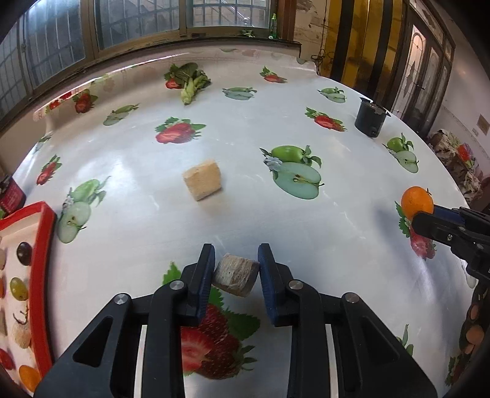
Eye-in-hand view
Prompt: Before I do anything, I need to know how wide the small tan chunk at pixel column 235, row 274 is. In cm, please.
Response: That'd be about 2.5 cm.

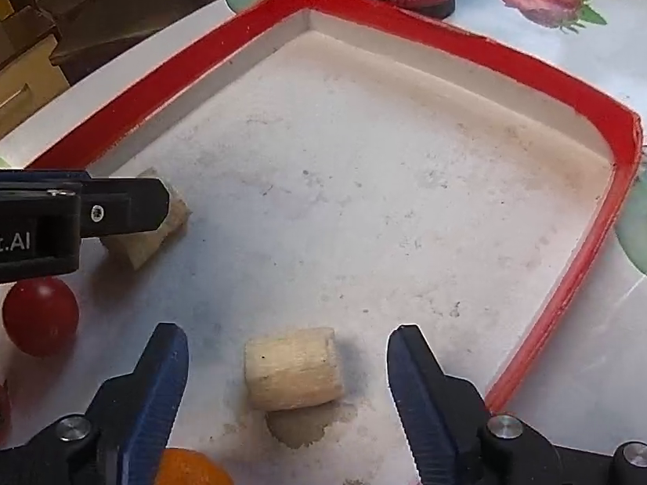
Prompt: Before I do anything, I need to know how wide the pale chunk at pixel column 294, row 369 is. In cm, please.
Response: That'd be about 2.8 cm.

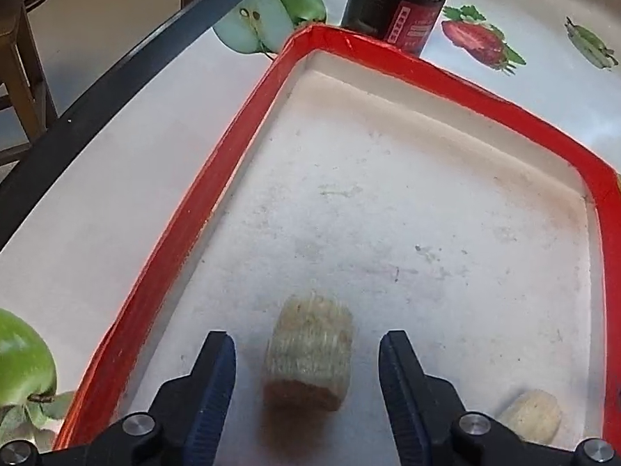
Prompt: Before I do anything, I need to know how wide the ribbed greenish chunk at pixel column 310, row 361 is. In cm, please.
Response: That'd be about 2.7 cm.

